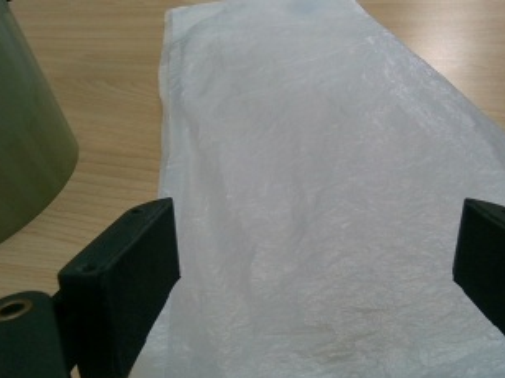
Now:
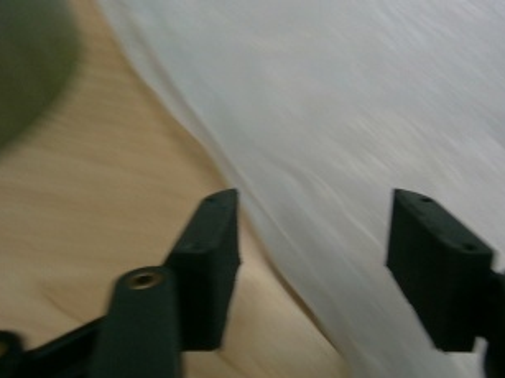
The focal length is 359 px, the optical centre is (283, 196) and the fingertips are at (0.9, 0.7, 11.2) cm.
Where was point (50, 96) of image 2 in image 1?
[47, 197]
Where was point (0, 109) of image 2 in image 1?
[6, 209]
